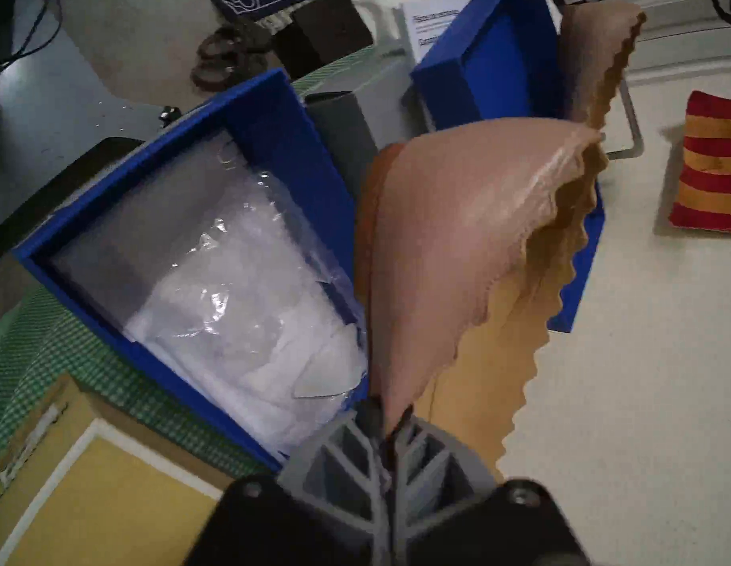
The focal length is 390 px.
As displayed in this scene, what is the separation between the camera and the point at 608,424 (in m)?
0.343

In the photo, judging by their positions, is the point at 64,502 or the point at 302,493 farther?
the point at 64,502

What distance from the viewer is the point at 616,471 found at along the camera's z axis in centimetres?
30.8

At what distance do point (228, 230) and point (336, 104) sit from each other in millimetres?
116

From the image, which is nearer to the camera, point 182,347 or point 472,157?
point 472,157

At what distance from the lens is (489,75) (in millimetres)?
296

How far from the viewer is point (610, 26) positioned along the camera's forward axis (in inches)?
10.73

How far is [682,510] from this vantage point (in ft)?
0.831

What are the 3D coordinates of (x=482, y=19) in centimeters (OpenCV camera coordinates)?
(7.2, -16.6, 22.8)

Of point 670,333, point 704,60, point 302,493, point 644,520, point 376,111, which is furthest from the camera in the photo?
point 704,60

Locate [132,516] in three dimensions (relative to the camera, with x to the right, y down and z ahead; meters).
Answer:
(-0.108, 0.105, 0.158)

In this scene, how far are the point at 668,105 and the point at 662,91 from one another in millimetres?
84

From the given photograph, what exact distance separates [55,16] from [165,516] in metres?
1.193

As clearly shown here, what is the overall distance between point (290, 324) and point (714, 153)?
67.9cm

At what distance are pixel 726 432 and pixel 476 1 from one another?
412mm

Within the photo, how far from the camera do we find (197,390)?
0.283m

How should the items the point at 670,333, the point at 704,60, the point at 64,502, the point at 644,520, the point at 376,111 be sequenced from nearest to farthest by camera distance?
the point at 64,502 < the point at 376,111 < the point at 644,520 < the point at 670,333 < the point at 704,60

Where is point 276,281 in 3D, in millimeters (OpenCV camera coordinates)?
(-73, -2, 319)

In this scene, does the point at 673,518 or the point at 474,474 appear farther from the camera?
the point at 673,518

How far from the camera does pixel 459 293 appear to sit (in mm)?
99

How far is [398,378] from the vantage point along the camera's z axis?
104mm

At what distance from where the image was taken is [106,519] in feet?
0.490

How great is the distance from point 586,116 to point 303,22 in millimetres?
1169
